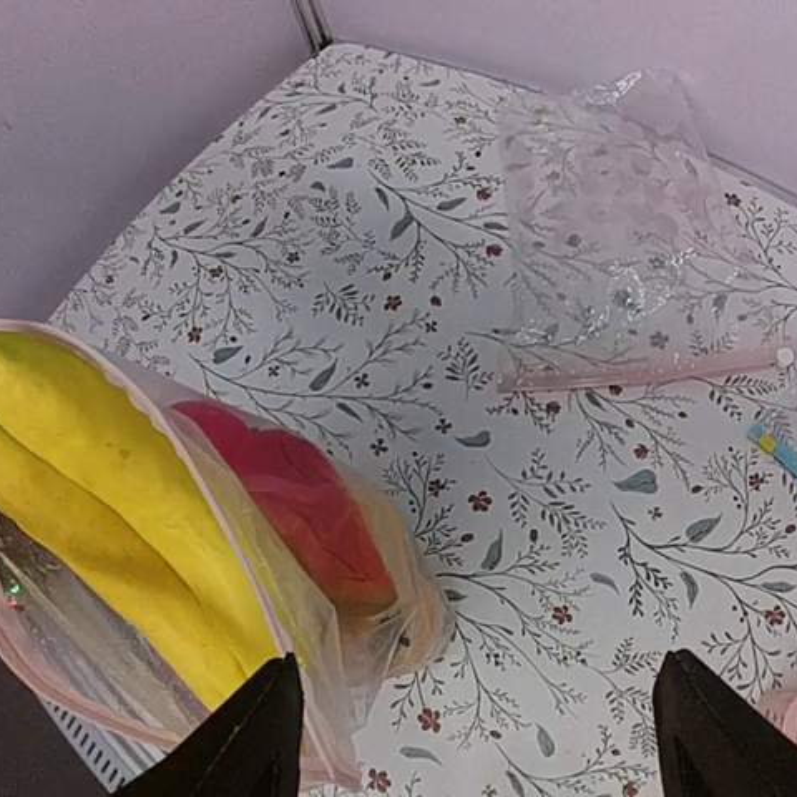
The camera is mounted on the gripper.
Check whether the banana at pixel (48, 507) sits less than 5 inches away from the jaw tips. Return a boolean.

False

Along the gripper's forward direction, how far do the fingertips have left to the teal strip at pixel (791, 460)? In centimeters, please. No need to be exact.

Something like 28 centimeters.

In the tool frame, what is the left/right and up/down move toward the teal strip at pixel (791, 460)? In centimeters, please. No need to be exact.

Aligning the claw with the teal strip at pixel (791, 460) in the gripper frame takes 26 centimeters right and 13 centimeters down.

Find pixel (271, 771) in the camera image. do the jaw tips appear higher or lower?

The jaw tips are higher in the camera image.

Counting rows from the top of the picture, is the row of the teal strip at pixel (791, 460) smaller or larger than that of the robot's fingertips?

The row number is smaller for the teal strip at pixel (791, 460).

